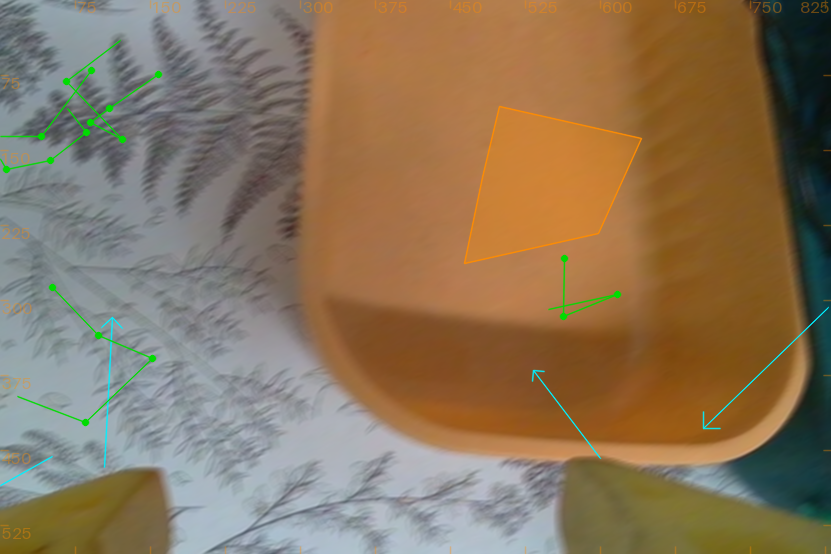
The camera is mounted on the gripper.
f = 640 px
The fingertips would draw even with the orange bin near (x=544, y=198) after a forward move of 7 inches.
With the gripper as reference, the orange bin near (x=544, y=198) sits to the right.
